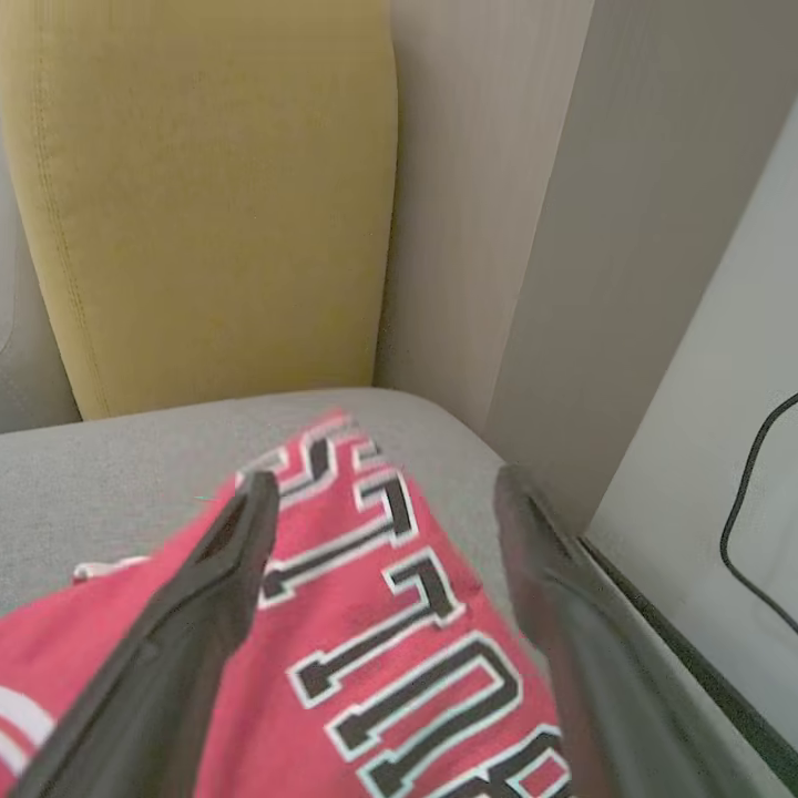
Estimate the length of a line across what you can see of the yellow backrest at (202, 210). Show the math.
Actual size ~ 30.0 cm
Edge pixels: (20, 210), (392, 210)
Size in pixels = 392 - 20 = 372 px
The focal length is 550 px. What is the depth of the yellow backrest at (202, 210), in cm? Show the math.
Distance = focal length * actual size / size in pixels = 550 * 30.0 / 372 = 44.4 cm
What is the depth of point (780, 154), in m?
0.452
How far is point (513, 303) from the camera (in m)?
0.431
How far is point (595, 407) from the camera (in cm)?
57.0
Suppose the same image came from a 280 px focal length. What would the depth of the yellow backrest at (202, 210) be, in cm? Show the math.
Distance = focal length * actual size / size in pixels = 280 * 30.0 / 372 = 22.6 cm
